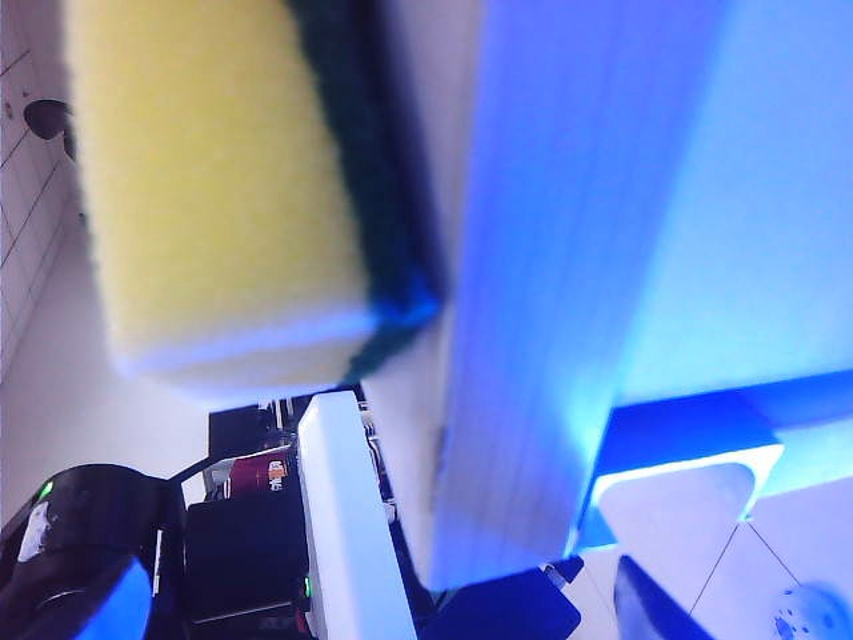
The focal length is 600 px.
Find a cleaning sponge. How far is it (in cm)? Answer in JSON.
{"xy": [221, 200], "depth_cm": 6.1}
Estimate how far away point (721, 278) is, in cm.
7.7
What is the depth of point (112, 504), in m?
0.29
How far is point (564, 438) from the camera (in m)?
0.08
